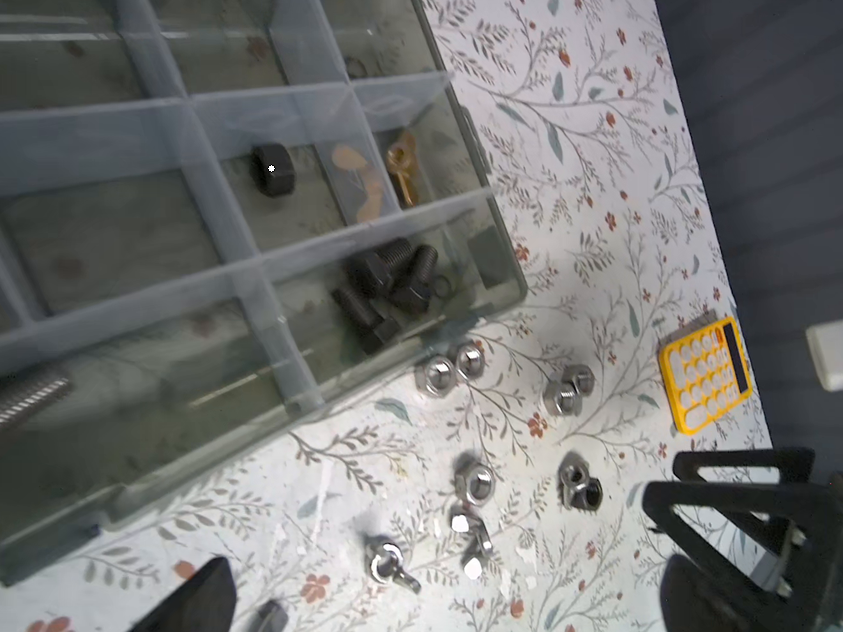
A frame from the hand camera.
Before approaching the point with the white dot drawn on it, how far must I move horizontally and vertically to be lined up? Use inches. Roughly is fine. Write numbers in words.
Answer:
Three inches to the left / two inches up.
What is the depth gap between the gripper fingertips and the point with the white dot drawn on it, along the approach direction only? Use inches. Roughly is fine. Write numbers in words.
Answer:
Seven inches.
